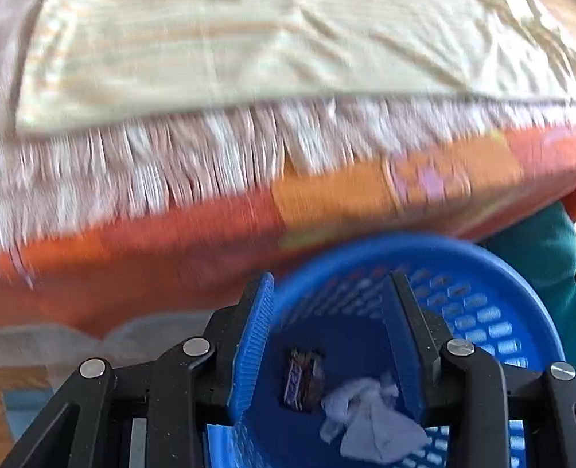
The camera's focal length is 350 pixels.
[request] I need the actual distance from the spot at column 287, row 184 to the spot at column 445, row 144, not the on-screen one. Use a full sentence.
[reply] The straight-line distance between the spot at column 287, row 184 and the spot at column 445, row 144 is 9.6 centimetres.
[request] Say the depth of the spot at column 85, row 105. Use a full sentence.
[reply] The photo places the spot at column 85, row 105 at a depth of 14.2 centimetres.
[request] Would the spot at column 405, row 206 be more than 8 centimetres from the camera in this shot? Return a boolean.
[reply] true
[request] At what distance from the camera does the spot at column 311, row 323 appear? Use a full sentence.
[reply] The depth of the spot at column 311, row 323 is 39.3 centimetres.
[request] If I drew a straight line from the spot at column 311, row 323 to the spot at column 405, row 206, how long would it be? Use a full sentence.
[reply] From the spot at column 311, row 323 to the spot at column 405, row 206 it is 25.8 centimetres.
